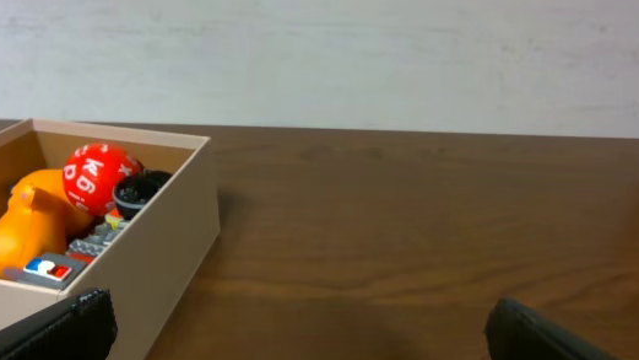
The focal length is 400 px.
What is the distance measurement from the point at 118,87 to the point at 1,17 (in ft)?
0.584

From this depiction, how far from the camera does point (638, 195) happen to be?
19.27 inches

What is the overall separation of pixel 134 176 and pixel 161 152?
1.71 inches

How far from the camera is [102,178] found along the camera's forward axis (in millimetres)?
308

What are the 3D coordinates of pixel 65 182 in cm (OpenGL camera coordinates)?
(-20.7, -0.2, -31.1)

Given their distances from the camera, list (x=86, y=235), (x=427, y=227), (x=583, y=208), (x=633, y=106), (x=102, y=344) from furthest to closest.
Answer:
1. (x=633, y=106)
2. (x=583, y=208)
3. (x=427, y=227)
4. (x=86, y=235)
5. (x=102, y=344)

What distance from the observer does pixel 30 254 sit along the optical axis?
0.266 metres

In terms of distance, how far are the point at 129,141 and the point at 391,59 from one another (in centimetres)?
38.2

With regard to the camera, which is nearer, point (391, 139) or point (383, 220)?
point (383, 220)

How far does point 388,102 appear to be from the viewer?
0.608 m

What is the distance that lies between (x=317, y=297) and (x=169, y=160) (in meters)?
0.177

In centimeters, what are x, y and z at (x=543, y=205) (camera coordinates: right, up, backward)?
(25.3, -2.9, -46.3)

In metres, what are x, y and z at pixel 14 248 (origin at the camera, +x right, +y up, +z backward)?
(-0.213, -0.048, -0.263)

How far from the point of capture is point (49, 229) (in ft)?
0.934

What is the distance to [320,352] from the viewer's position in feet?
0.922

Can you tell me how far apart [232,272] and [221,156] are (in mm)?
222

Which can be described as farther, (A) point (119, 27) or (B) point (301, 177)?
(A) point (119, 27)

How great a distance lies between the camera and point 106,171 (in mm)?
309

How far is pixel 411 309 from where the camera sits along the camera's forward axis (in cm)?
32.0

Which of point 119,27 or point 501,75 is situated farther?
point 501,75

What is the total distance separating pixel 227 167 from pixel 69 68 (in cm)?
30.8

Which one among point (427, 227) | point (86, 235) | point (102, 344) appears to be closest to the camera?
point (102, 344)

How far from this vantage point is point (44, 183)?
0.316m
